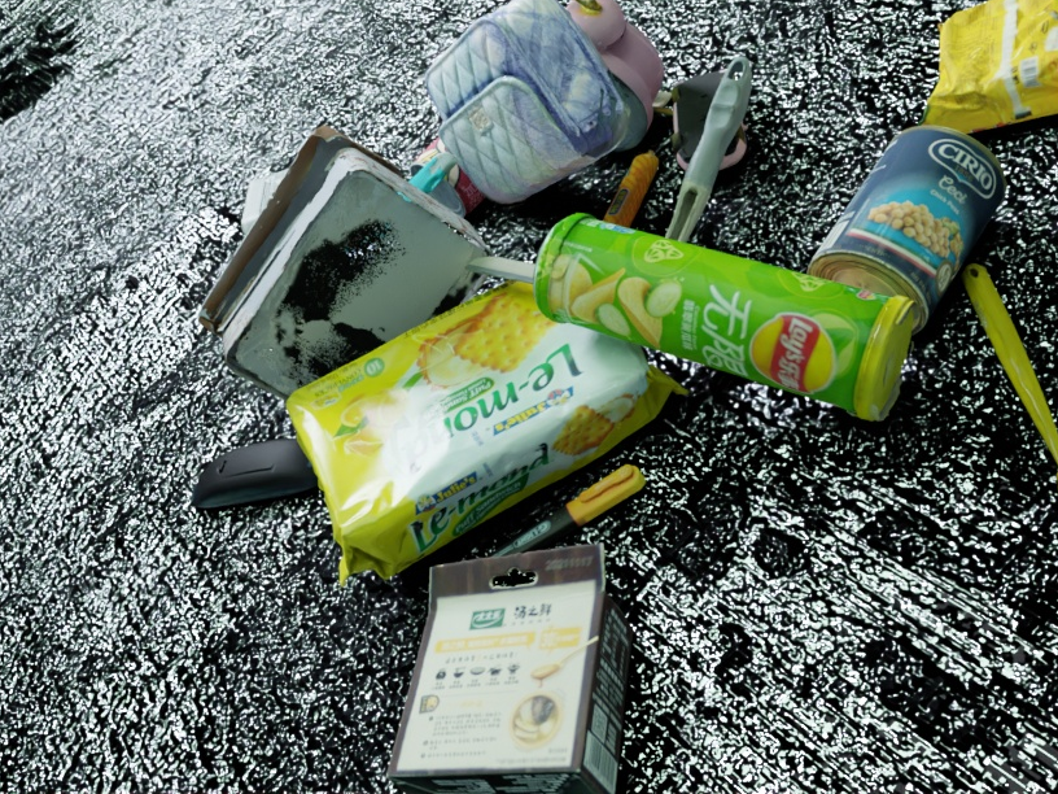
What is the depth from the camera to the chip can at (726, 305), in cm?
70.5
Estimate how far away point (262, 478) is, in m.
0.901
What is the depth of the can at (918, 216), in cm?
71.2
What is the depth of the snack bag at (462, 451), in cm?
78.9
